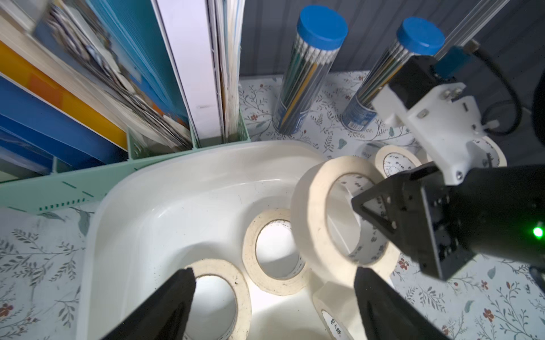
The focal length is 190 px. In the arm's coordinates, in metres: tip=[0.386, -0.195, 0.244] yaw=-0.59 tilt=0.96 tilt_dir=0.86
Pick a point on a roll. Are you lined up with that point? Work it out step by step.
Roll: pixel (286, 286)
Spot straight below the gripper: (248, 277)
Gap right in the picture ≈ 0.053 m
Gap up in the picture ≈ -0.010 m
Picture right, in the arm's axes = (cos(yaw), sin(yaw)) = (cos(-0.59), sin(-0.59)) = (0.831, -0.556)
Picture up, in the arm's axes = (-sin(yaw), cos(yaw)) = (0.556, 0.831)
Move = gap right · picture right + gap up · picture up = 0.053 · (0.831, -0.556) + (-0.010) · (0.556, 0.831) = (0.038, -0.038) m
Goal = tip + move = (0.386, -0.195) + (0.038, -0.038) = (0.424, -0.233) m
Length of the move = √(0.038² + (-0.038)²) = 0.054 m
Lined up (within 0.02 m)? 0.054 ≥ 0.02, so no
